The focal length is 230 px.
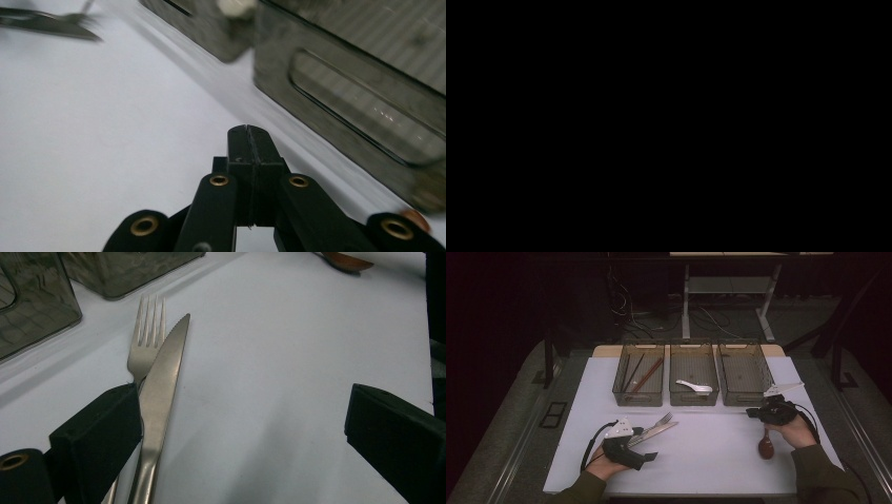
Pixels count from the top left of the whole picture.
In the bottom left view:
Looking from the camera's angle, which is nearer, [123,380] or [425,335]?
[123,380]

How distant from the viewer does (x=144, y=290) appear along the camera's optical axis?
219 millimetres

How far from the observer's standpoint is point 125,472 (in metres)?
0.116

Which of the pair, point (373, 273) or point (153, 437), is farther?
point (373, 273)

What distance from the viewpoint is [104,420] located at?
6.8cm

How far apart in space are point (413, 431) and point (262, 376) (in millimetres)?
116

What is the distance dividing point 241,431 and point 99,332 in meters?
0.132

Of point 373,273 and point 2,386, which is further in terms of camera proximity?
point 373,273

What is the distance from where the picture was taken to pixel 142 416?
13.5 centimetres

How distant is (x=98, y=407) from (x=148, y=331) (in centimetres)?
12.7

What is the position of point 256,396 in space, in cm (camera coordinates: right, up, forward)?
(2.3, -1.3, 16.1)

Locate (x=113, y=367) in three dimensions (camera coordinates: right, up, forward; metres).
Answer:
(-0.076, 0.007, 0.157)

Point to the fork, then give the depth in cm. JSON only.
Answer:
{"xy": [144, 340], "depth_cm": 17.7}

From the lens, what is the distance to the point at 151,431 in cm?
13.2

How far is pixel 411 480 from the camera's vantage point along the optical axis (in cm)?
6.2

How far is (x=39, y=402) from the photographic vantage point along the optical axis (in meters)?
0.133

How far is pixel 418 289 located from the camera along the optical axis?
12.61 inches

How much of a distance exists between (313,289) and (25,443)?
0.299 m

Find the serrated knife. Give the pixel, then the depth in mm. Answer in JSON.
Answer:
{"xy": [162, 383], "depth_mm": 155}
